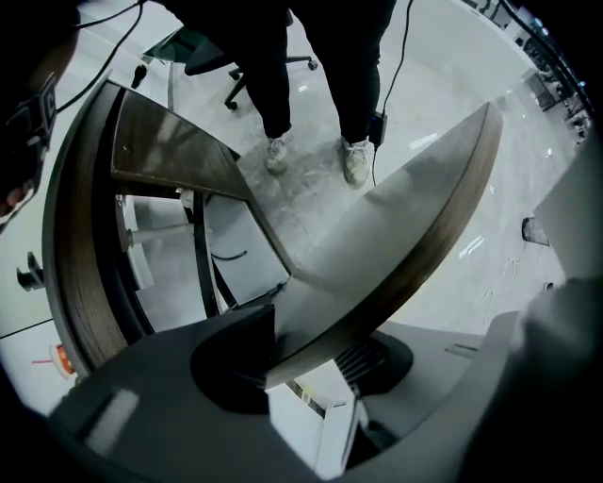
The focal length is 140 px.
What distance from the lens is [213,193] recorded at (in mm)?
374

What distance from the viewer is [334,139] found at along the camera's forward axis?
627 mm

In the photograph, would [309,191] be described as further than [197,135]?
Yes

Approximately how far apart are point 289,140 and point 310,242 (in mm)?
550

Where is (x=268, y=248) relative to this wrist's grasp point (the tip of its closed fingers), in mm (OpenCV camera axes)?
(-128, -21, 404)

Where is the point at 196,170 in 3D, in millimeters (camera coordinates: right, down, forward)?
(-298, -199, 330)

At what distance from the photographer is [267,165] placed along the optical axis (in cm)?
67.4

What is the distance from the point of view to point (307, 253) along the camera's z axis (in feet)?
2.332

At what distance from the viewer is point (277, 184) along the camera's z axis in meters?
0.719

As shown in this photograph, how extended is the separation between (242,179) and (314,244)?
46.5 centimetres

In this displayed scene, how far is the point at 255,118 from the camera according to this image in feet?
2.371

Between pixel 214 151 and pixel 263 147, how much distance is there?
32.3cm

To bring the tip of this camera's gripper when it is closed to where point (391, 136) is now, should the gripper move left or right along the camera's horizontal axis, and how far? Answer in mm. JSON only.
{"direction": "right", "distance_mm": 465}

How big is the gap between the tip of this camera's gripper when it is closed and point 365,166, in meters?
0.647

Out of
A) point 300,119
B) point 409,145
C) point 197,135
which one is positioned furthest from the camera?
point 300,119

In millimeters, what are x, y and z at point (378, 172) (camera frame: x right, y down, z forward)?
(379, -331, 608)

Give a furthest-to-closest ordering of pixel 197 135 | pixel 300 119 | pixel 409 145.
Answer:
pixel 300 119 > pixel 409 145 > pixel 197 135

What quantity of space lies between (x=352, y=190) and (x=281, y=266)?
0.480m

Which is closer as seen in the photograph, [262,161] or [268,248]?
[268,248]

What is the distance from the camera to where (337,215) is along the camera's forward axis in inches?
26.11

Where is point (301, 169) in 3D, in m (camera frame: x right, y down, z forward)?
(0.001, -0.359, 0.682)

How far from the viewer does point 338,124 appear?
61.4 centimetres

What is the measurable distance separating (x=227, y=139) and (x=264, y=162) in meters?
0.381

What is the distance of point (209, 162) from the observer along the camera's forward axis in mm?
412

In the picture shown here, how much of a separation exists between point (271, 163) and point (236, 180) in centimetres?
21.8
